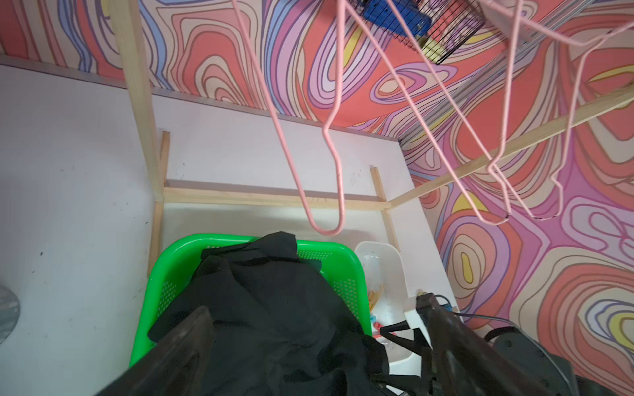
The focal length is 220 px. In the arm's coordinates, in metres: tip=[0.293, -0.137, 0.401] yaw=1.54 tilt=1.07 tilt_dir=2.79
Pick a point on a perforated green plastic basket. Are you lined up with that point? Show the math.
Perforated green plastic basket: at (161, 274)
Spot straight below the gripper: (222, 324)
Offset right in the image ≈ -0.085 m
Offset up in the image ≈ 0.057 m
Image right, in the arm's axes = (cos(yaw), sin(yaw)) = (cos(1.54), sin(1.54)) = (0.031, 1.000)
Image up, in the arm's axes = (-sin(yaw), cos(yaw)) = (-1.000, 0.031)
Move = offset right · image right + offset up · image up = -0.085 · (0.031, 1.000) + 0.057 · (-1.000, 0.031) = (-0.060, -0.083) m
Target = tip + move = (0.293, -0.137) + (-0.060, -0.083) = (0.233, -0.220) m
Distance to move = √((-0.060)² + (-0.083)²) = 0.102 m
Lined up (within 0.02 m)? 0.102 ≥ 0.02, so no
